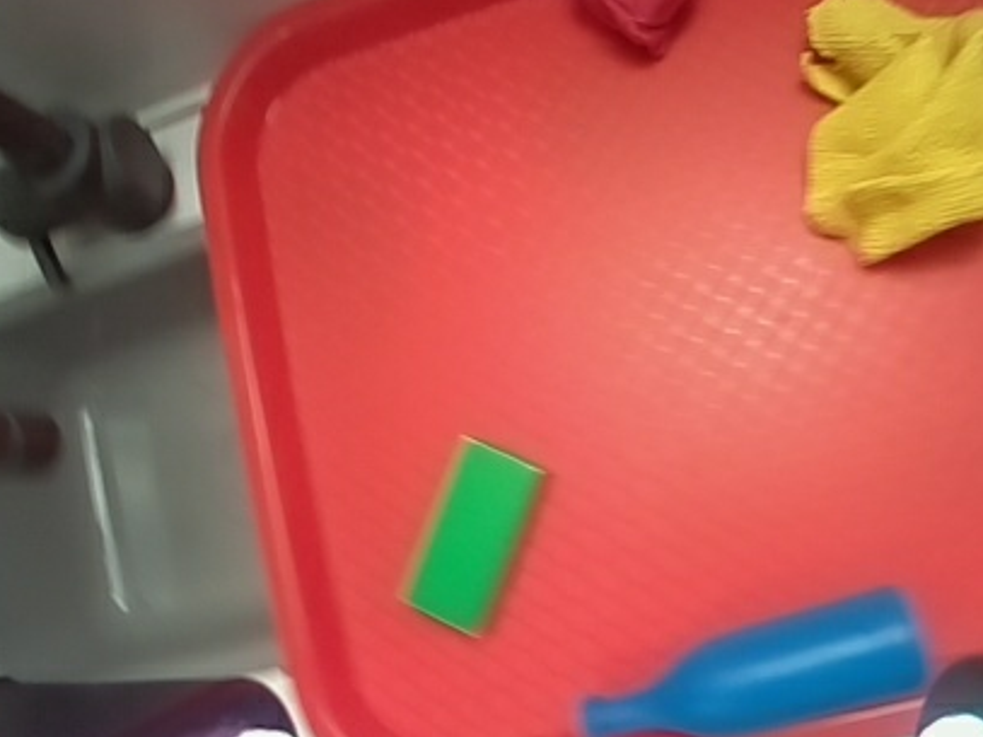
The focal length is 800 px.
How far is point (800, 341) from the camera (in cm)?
27.6
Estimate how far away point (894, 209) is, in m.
0.25
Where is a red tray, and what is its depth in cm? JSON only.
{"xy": [498, 228], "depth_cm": 30.0}
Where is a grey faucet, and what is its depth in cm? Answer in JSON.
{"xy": [71, 167], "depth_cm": 29.6}
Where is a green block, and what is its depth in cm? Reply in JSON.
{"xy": [477, 523], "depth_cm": 27.9}
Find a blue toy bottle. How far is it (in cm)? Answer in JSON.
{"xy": [844, 656], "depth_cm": 23.9}
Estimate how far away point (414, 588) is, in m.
0.28
